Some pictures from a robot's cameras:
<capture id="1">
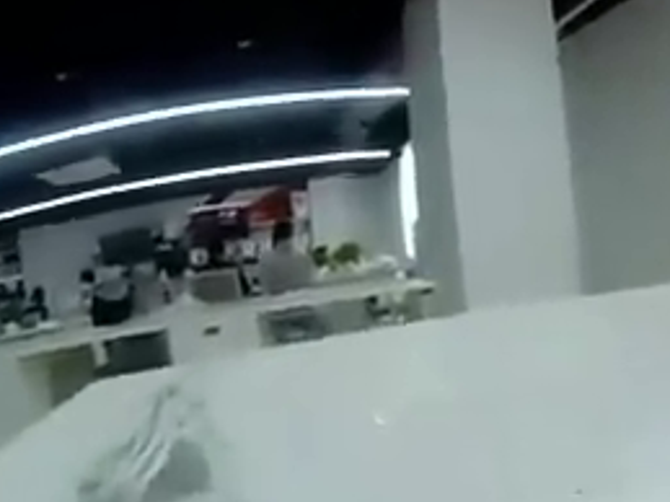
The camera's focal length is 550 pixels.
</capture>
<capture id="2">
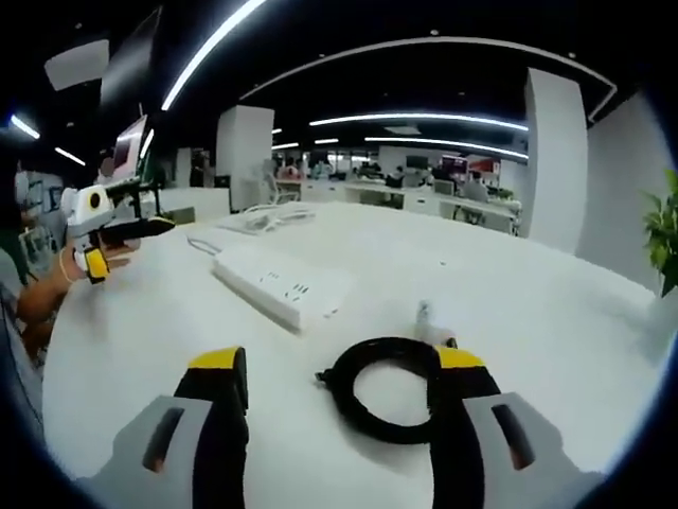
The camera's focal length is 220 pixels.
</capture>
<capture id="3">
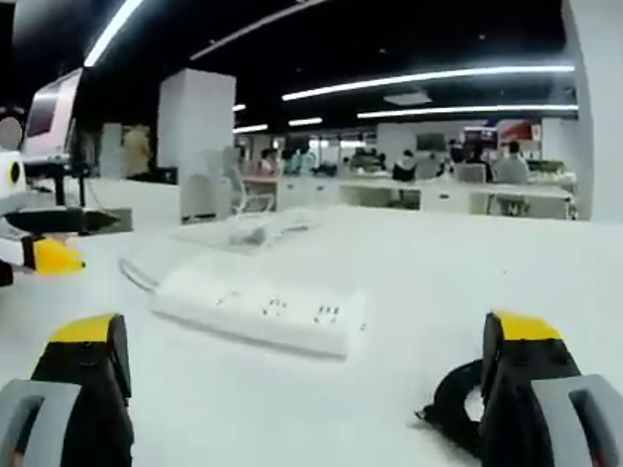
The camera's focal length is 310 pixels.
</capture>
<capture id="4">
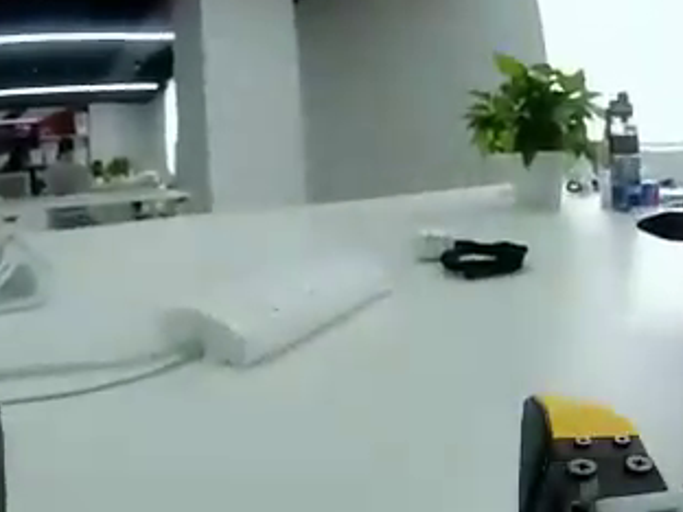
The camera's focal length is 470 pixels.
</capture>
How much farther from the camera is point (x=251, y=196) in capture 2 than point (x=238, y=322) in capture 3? 3.95m
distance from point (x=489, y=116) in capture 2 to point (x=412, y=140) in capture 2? 1.97m
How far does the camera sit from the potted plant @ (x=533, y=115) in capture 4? 0.97m
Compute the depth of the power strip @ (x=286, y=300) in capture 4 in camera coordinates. 0.35m
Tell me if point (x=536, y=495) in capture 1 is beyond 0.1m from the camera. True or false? true
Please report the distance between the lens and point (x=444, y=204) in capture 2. 2.18m
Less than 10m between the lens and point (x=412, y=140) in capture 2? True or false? true
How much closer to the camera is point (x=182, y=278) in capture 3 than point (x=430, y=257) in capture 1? 3.01m
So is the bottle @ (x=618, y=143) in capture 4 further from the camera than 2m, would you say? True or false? false
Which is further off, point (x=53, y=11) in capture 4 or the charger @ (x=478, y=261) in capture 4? point (x=53, y=11) in capture 4
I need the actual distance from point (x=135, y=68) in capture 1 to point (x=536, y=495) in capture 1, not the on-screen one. 4.81m
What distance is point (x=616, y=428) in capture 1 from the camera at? 0.32m
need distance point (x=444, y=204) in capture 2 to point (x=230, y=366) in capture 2 2.49m
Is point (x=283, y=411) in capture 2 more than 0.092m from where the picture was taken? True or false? true
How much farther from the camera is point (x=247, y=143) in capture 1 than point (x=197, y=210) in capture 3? 0.92m
